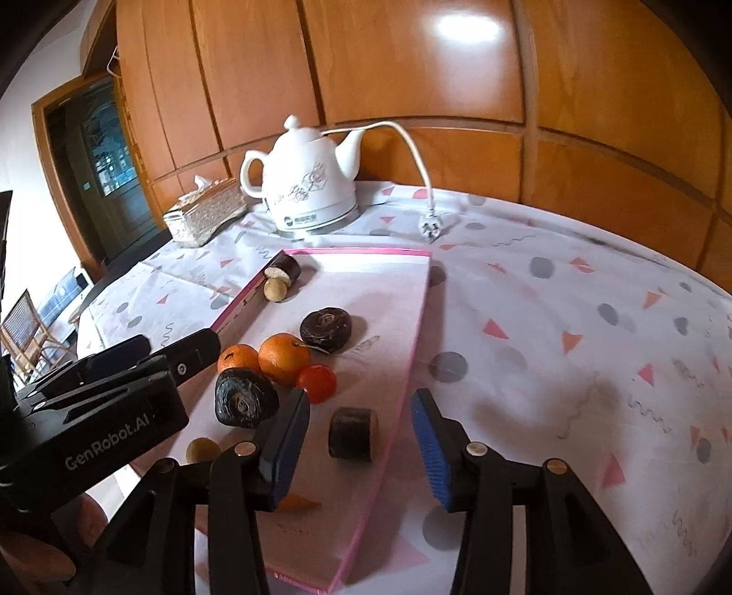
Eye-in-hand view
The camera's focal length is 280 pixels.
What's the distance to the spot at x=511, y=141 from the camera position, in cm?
From where the picture was taken, the spot at x=511, y=141 is about 32.7 cm away.
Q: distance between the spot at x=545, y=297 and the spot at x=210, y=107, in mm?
The straight-line distance between the spot at x=545, y=297 and the spot at x=210, y=107 is 905 mm.
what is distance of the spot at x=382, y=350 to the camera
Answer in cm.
From the viewpoint of this photo, the spot at x=382, y=350 is 23.4 cm away.
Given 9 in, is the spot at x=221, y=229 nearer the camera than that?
no
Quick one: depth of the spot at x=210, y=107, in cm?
The camera is separated from the spot at x=210, y=107 by 54.8 cm.
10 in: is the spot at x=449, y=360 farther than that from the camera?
no
